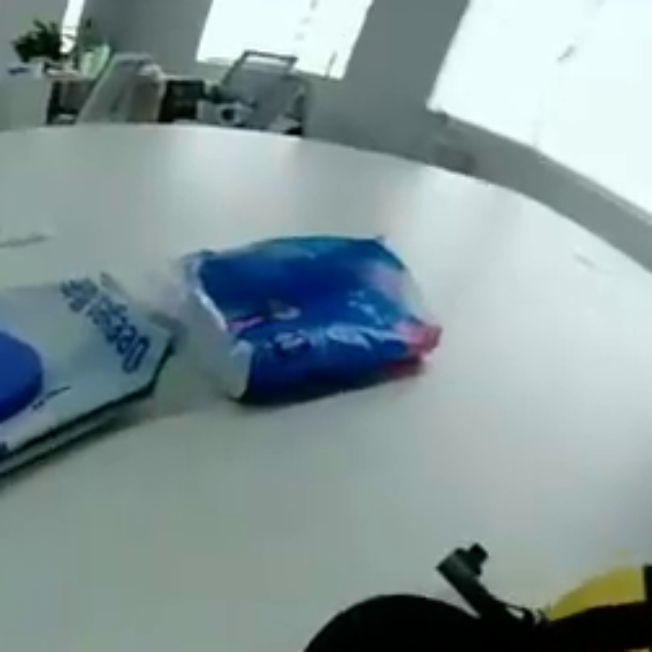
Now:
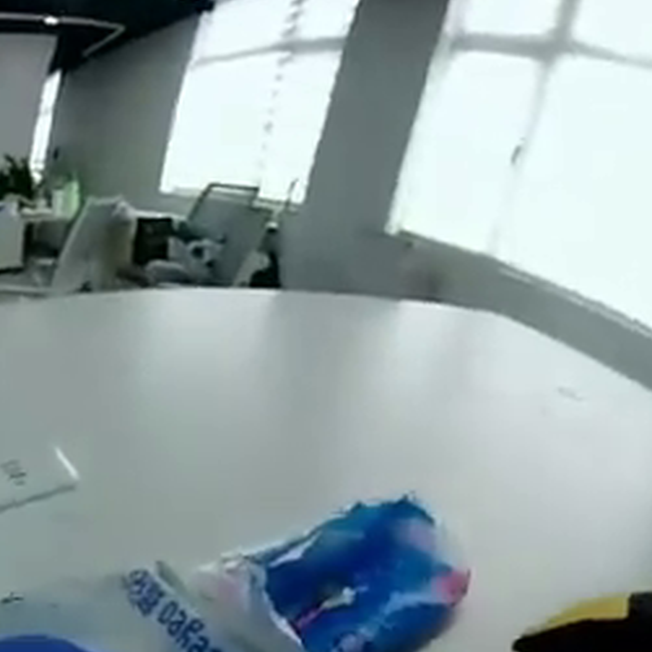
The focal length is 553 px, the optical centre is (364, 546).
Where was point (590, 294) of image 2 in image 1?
[627, 196]
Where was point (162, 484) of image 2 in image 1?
[131, 229]
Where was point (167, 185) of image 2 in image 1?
[203, 55]
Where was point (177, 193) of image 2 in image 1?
[212, 62]
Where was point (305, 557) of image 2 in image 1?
[246, 259]
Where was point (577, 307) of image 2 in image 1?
[612, 206]
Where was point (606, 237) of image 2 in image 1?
[650, 144]
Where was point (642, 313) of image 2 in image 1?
out of view
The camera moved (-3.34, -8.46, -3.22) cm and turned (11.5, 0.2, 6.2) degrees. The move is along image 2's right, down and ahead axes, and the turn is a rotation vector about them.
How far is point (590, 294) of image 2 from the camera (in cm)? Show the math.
Match in image 1: (627, 196)
Lens distortion: too large to triangulate
Estimated depth: about 183.6 cm
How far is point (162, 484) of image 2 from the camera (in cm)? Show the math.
Match in image 1: (131, 229)
Lens distortion: too large to triangulate
Estimated depth: about 36.0 cm
